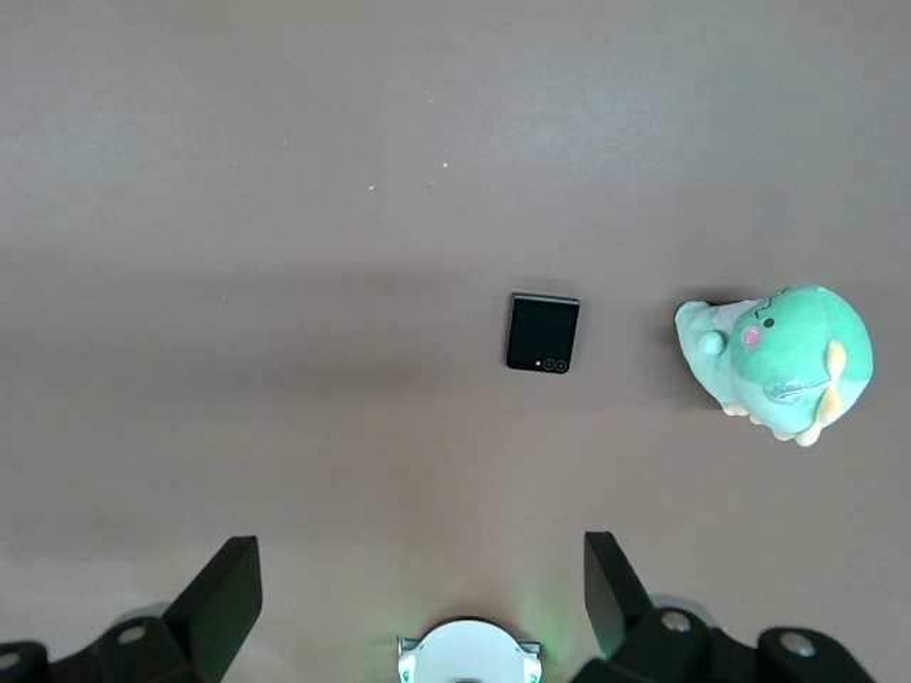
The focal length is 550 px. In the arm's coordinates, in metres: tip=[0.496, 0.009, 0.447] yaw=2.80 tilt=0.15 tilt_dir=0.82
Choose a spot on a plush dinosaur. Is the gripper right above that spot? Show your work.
Plush dinosaur: at (783, 359)
Spot straight below the gripper: (470, 293)
Error right in the image ≈ 0.256 m
Error up in the image ≈ -0.027 m
Image right, in the arm's axes = (cos(yaw), sin(yaw)) = (cos(2.80), sin(2.80)) = (-0.942, 0.335)
Image up, in the arm's axes = (-sin(yaw), cos(yaw)) = (-0.335, -0.942)
Move = error right × image right + error up × image up = 0.256 × (-0.942, 0.335) + (-0.027) × (-0.335, -0.942) = (-0.232, 0.111) m
Target = tip + move = (0.496, 0.009) + (-0.232, 0.111) = (0.264, 0.120) m
Distance to move = √((-0.232)² + 0.111²) = 0.257 m
Lined up (within 0.02 m)? 0.257 ≥ 0.02, so no
